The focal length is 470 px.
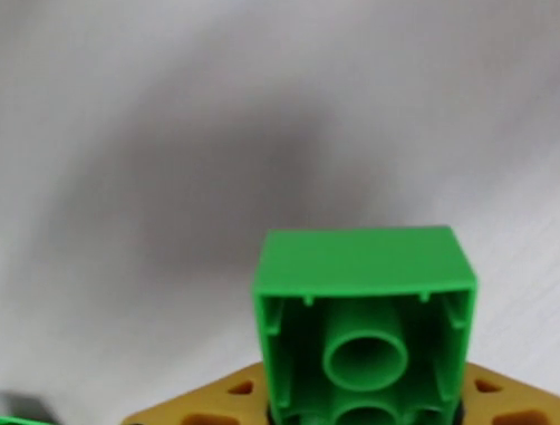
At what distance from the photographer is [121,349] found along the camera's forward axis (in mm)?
124

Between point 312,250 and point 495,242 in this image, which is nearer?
point 312,250

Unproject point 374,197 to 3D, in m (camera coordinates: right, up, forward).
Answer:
(0.023, 0.003, 0.112)

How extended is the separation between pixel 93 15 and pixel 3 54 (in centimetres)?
2.8

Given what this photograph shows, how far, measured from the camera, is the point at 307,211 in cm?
11.2

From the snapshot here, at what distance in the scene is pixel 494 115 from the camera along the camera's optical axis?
106 millimetres

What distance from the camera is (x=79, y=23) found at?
96 mm

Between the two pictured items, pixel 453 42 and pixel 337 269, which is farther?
pixel 453 42

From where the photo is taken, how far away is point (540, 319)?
0.126 meters

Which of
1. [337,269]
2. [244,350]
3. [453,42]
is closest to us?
[337,269]

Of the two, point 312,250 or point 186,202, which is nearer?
point 312,250

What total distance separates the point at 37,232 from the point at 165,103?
5.1 centimetres

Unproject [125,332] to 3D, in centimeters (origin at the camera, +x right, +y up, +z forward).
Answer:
(-4.4, -3.4, 12.2)

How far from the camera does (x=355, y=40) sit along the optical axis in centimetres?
9.9

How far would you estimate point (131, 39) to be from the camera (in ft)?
0.321

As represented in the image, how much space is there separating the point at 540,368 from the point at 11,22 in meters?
0.188

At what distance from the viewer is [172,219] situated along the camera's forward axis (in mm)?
112

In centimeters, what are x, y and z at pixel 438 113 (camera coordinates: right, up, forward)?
(3.8, 2.3, 10.5)

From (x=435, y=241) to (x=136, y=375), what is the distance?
0.325 feet

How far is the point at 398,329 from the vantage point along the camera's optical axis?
0.202 feet

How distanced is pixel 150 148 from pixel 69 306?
0.052 meters

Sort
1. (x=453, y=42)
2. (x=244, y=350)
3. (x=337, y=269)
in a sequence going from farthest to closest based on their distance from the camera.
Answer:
(x=244, y=350) → (x=453, y=42) → (x=337, y=269)

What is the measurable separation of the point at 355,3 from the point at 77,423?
0.152 m
